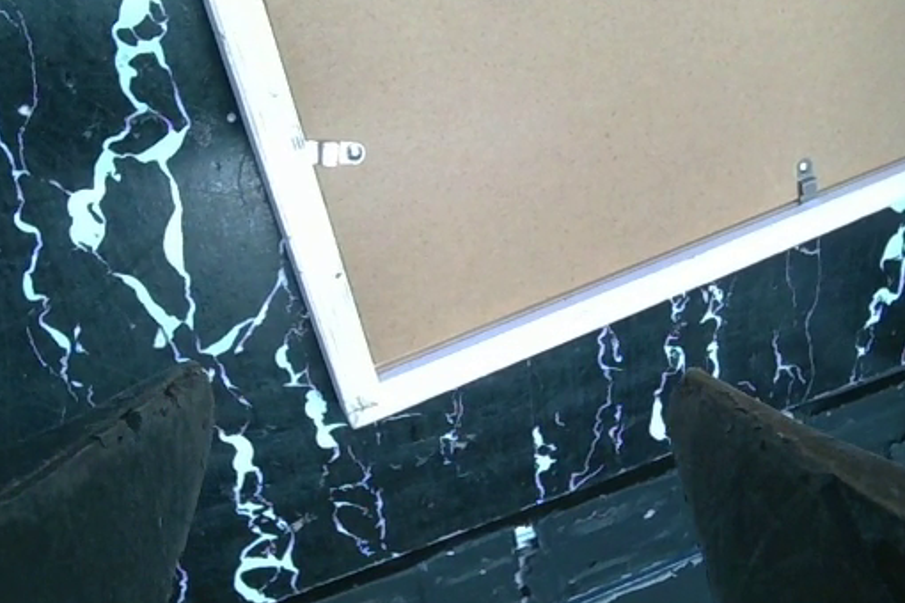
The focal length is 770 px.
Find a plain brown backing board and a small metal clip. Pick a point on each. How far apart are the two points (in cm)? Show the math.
Plain brown backing board: at (593, 27), depth ≈ 28.0 cm
Small metal clip: at (330, 155), depth ≈ 26.2 cm
Gap in the image plane ≈ 10.6 cm
Depth gap = 28.0 − 26.2 = 1.8 cm
Total distance = √(gap in the image plane² + depth gap²) = √(10.6² + 1.8²) = 10.8 cm
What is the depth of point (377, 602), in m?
0.360
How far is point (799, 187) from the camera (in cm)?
34.5
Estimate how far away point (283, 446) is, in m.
0.308
